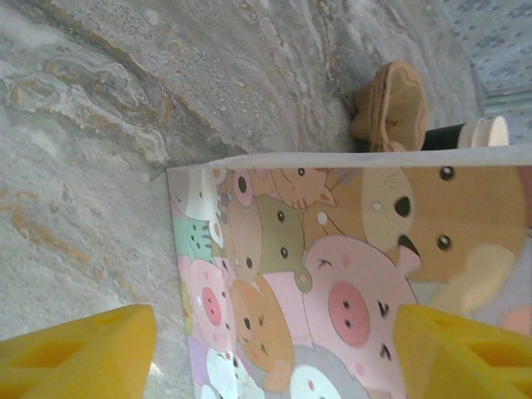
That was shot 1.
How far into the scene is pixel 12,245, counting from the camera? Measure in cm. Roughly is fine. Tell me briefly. About 18 cm from the camera.
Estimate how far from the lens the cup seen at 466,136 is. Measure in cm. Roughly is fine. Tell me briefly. Close to 39 cm.
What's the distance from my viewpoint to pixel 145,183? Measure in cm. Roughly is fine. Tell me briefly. Roughly 23 cm.
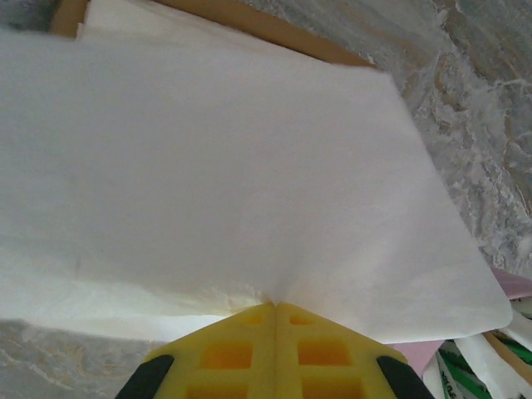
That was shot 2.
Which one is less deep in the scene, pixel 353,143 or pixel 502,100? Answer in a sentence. It looks like pixel 353,143 is nearer.
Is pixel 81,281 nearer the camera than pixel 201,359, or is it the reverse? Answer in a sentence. That would be pixel 201,359.
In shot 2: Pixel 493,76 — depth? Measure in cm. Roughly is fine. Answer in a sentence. The camera is 30 cm from pixel 493,76.
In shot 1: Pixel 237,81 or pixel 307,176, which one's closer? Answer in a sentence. It's pixel 307,176.
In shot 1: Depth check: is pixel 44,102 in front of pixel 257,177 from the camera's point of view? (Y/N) N
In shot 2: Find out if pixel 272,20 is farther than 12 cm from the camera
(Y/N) Y
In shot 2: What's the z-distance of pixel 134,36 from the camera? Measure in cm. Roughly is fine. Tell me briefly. 22 cm, roughly.
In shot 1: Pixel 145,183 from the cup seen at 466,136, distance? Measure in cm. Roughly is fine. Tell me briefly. Close to 37 cm.
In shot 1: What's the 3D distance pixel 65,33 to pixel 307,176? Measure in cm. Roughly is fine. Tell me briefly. About 18 cm, straight-line.
